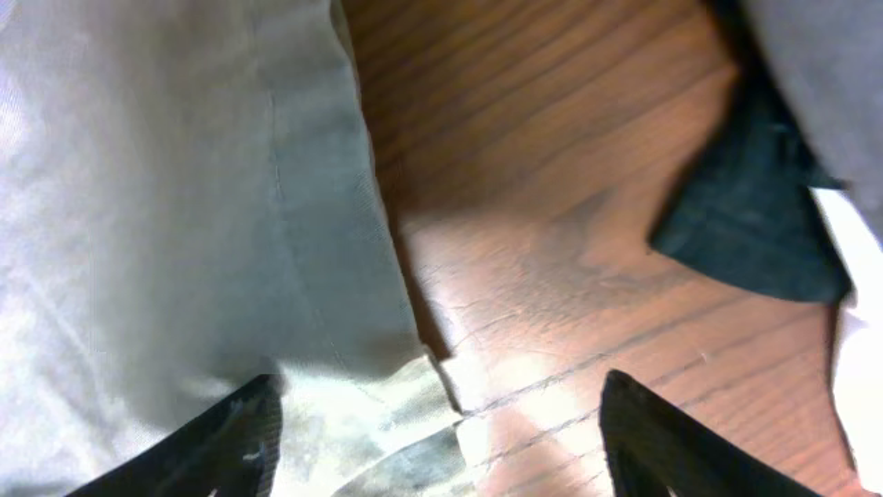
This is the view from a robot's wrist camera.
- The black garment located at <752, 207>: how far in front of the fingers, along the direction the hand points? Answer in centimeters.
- 6.3 cm.
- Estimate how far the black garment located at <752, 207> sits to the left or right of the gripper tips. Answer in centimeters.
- 10.0 cm right.
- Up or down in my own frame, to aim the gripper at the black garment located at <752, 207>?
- Up.
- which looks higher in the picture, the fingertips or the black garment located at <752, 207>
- The black garment located at <752, 207>.
